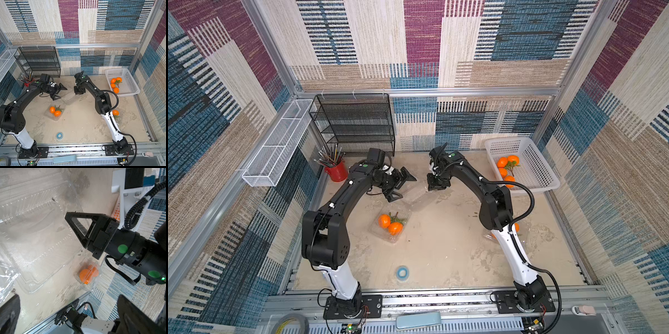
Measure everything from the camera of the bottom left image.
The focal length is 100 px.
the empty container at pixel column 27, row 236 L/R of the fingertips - Left.
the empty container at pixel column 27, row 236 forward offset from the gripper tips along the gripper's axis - 14 centimeters.
